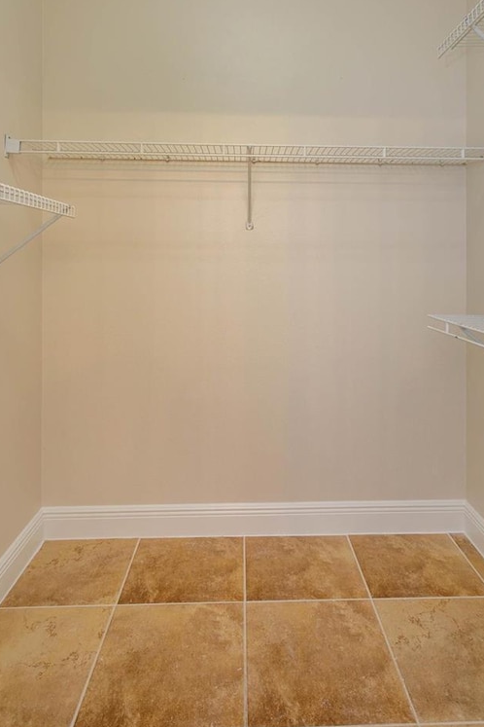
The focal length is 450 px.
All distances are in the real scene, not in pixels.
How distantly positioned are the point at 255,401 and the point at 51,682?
3.77ft

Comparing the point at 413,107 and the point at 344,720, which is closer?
the point at 344,720

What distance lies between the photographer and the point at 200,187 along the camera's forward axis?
6.26 ft

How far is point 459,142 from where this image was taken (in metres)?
1.87

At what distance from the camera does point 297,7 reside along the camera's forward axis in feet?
5.93

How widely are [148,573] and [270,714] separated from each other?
0.73 metres

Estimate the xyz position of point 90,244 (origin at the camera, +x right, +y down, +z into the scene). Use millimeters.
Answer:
(-653, -519, 1944)

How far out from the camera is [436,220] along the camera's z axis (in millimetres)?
1928

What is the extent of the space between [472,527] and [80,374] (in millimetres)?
1840

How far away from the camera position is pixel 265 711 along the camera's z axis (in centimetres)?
129

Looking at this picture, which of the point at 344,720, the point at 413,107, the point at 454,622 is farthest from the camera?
the point at 413,107

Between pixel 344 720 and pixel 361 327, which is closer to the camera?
pixel 344 720

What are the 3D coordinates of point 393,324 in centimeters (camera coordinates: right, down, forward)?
(68, -18, 199)

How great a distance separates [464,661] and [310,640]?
461mm

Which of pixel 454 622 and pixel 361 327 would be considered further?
pixel 361 327

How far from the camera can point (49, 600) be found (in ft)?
5.65

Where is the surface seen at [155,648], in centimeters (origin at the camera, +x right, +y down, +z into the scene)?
(-27, 88, 150)

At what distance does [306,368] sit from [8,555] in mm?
1363

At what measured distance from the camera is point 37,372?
6.47ft

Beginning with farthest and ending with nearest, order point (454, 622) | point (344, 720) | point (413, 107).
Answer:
point (413, 107), point (454, 622), point (344, 720)

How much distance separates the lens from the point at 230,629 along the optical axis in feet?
5.16

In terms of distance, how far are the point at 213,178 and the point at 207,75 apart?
17.0 inches

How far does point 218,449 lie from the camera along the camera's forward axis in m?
2.06
